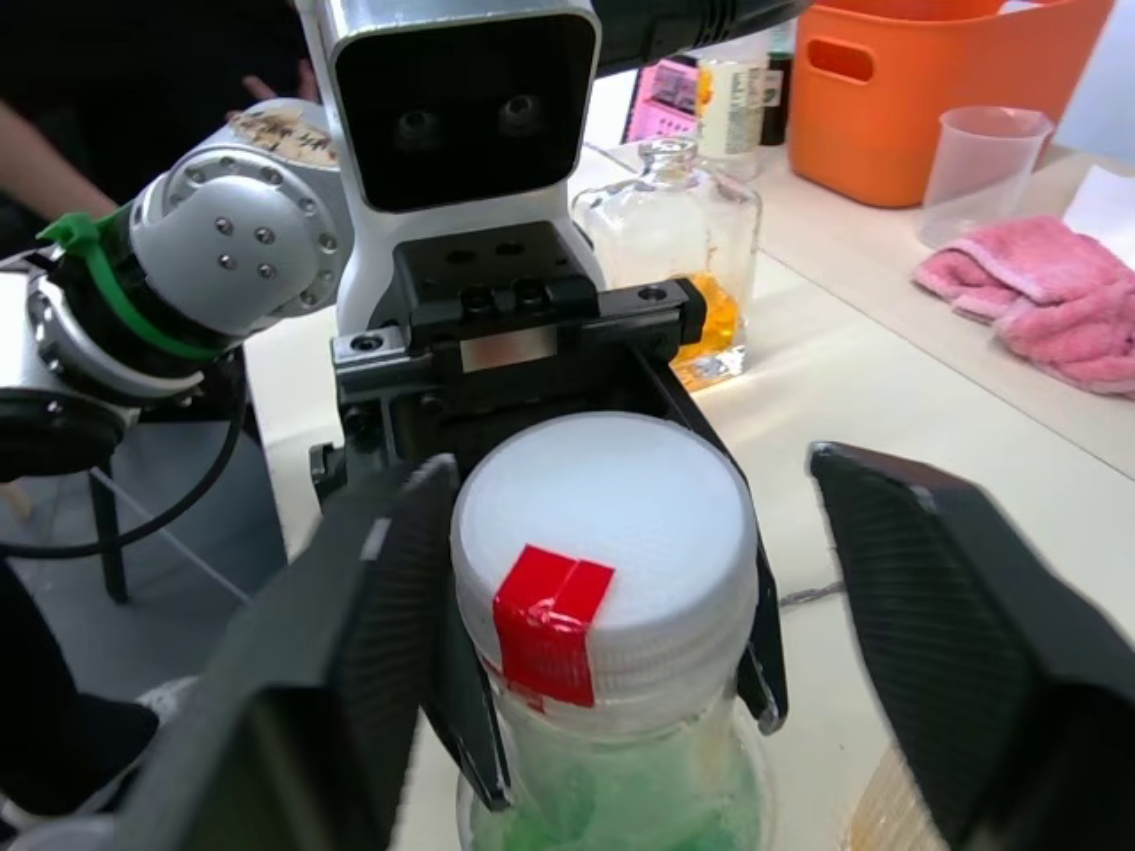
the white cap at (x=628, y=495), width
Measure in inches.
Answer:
1.4 in
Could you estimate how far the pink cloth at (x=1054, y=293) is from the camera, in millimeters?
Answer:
432 mm
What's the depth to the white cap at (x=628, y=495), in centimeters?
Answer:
8.9 cm
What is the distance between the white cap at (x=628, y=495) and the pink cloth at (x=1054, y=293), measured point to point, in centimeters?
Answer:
46.3 cm
